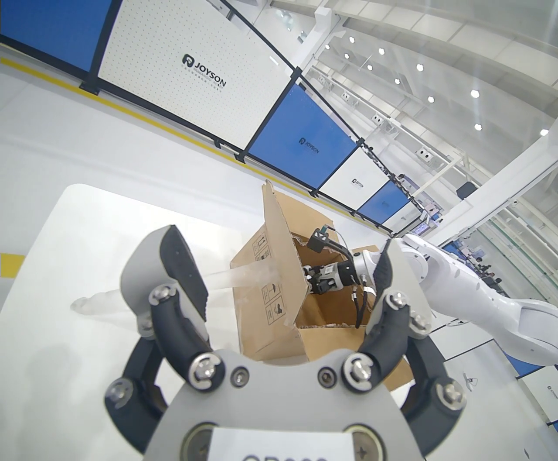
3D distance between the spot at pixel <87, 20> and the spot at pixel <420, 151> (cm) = 707
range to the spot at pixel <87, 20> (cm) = 132
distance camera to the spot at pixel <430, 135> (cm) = 588
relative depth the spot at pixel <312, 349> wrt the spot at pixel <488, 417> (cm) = -179
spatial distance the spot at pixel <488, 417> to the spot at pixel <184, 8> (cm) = 512
